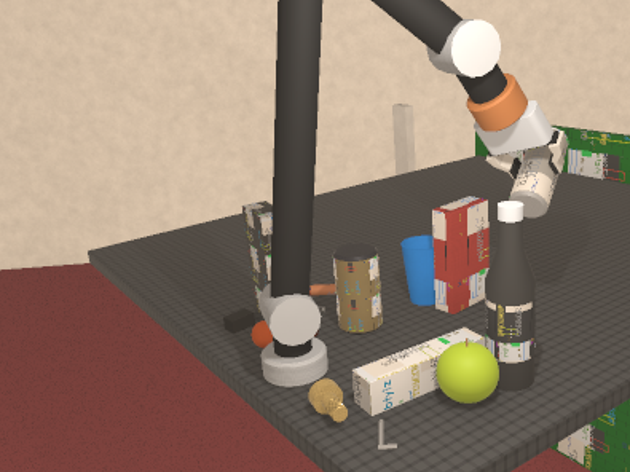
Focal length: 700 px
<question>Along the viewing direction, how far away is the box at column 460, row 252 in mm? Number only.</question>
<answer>1038</answer>
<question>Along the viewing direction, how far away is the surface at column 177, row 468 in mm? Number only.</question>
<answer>2226</answer>
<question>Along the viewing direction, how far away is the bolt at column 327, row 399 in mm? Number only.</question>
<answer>818</answer>
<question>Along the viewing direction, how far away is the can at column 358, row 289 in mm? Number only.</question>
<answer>1000</answer>
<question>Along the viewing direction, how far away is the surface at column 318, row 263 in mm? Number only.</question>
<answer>1323</answer>
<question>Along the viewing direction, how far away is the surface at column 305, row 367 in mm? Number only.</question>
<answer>895</answer>
